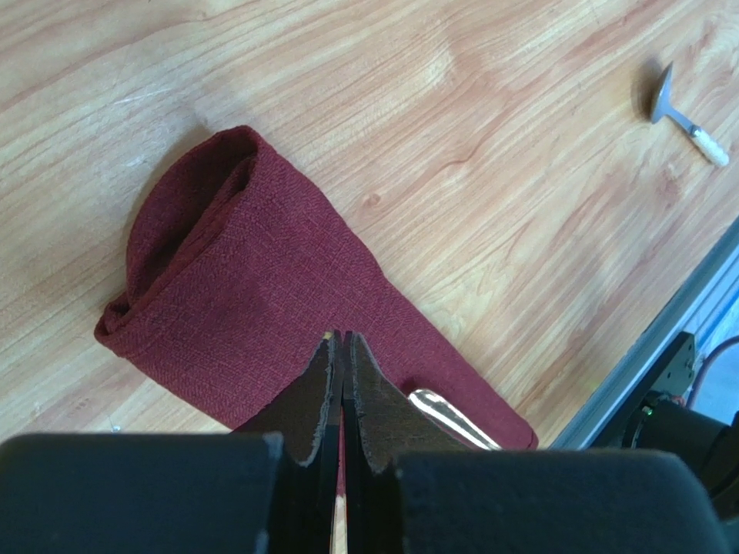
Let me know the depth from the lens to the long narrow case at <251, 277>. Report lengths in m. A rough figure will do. About 0.17 m.
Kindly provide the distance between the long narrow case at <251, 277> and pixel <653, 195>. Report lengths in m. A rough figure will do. It comes to 0.33 m.
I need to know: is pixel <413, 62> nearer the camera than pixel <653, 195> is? Yes.
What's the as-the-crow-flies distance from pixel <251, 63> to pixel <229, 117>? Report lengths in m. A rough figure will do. Straight line: 0.02 m.
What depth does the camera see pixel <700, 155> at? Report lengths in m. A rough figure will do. About 0.42 m.
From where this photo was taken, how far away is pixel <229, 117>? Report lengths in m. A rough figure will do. Roughly 0.17 m.
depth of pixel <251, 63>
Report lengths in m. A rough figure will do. Looks like 0.17 m.
